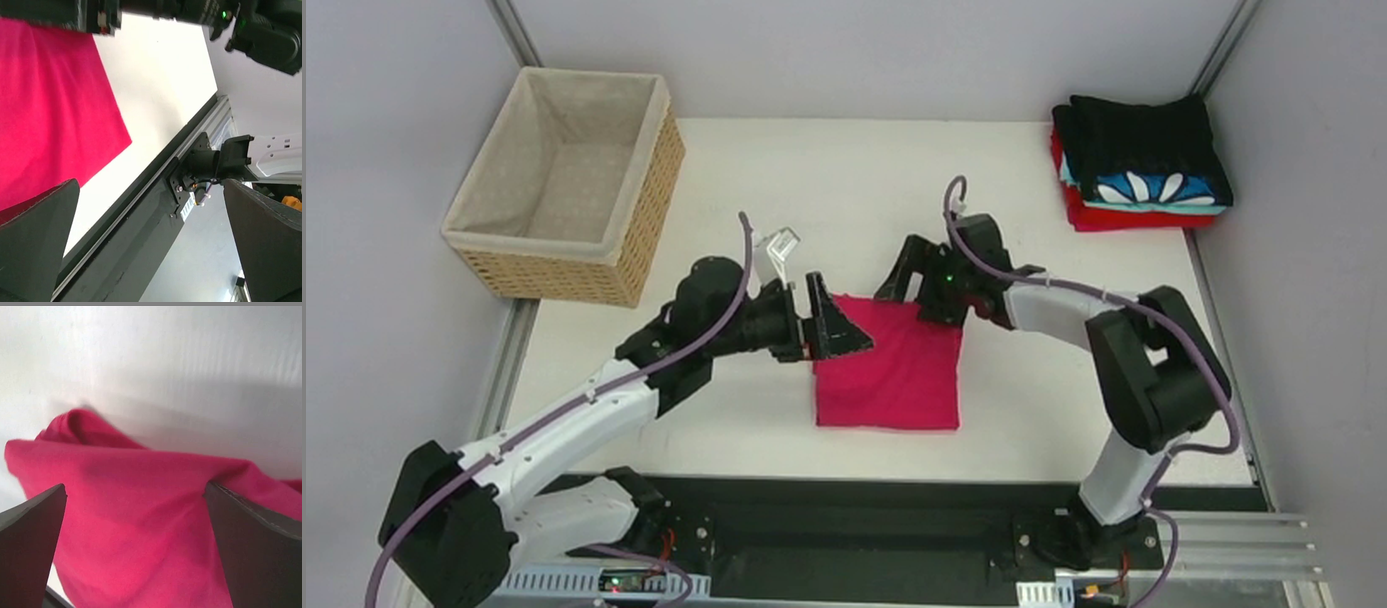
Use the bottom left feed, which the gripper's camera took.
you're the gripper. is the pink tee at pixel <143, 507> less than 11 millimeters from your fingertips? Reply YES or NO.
NO
